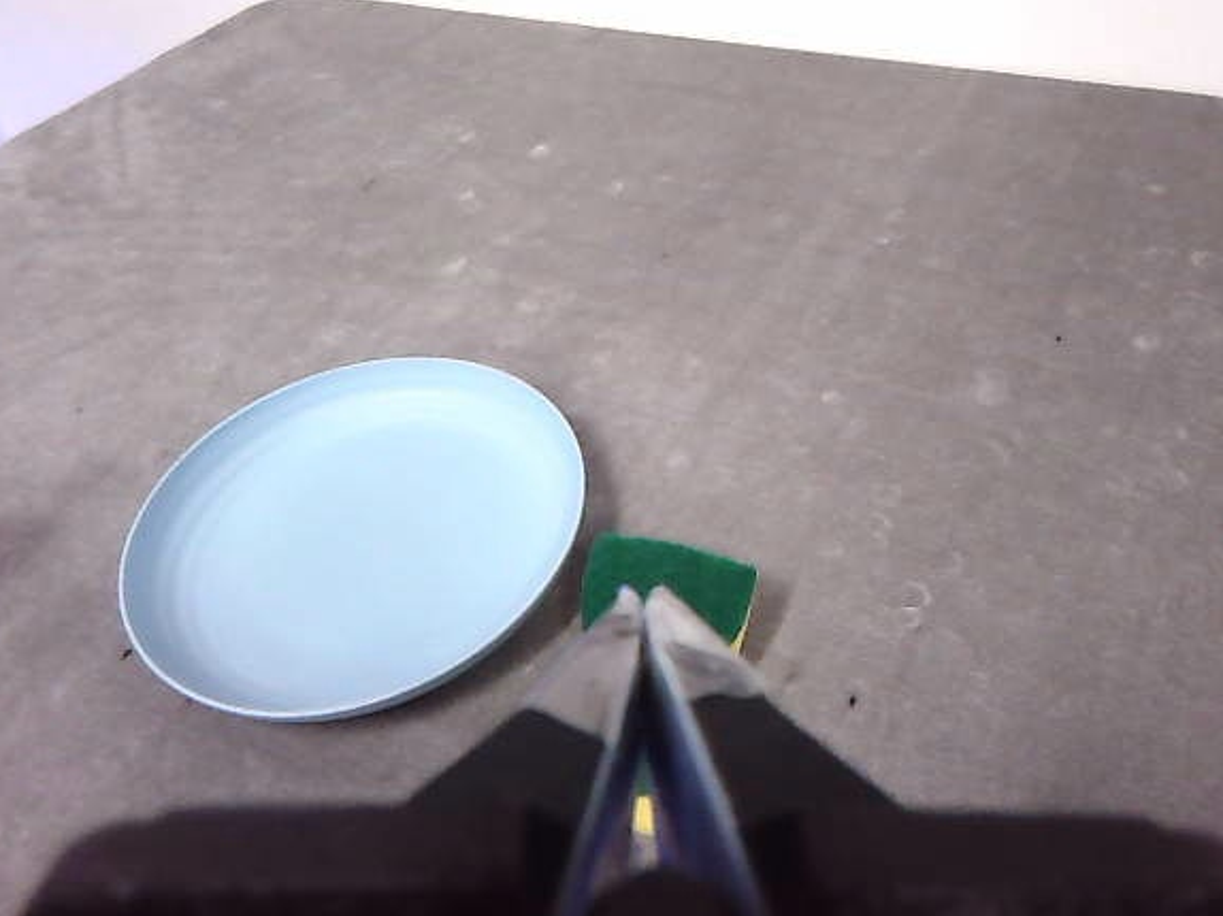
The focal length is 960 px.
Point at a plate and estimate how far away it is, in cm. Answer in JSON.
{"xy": [354, 535], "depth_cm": 43.1}
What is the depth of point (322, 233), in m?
0.625
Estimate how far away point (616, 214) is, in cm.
60.9
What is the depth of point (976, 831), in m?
0.057
